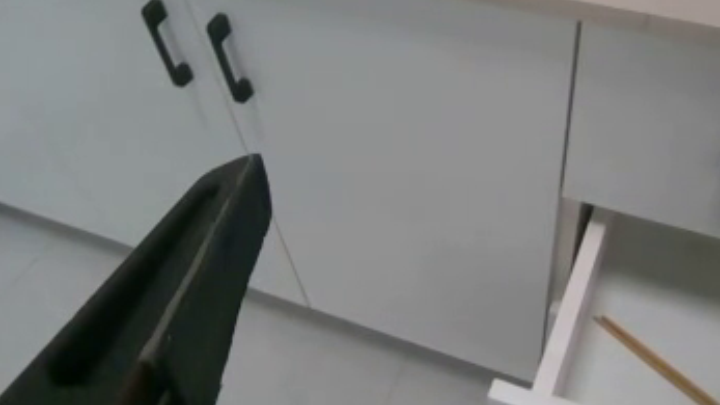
1. Which one's nearer, pixel (111,106) or pixel (555,142)?
pixel (555,142)
2. At what distance from the camera does the open drawer at (567,333) appear in inches? Round it.
24
3. I'd like the distance from the camera to pixel (30,279). (Unit: inches) Round it.
53
4. Depth of pixel (1,322) from the viewer in inches? Round it.
51
5. Identify the one closer to the camera: pixel (623,63) or pixel (119,163).
pixel (623,63)
6. Give me the depth of pixel (204,79). (Unit: inches) Round it.
30
7. Estimate, in the real 3D scene, the distance from the open drawer at (567,333) to pixel (119,163). (Unit: inches) Round it.
26
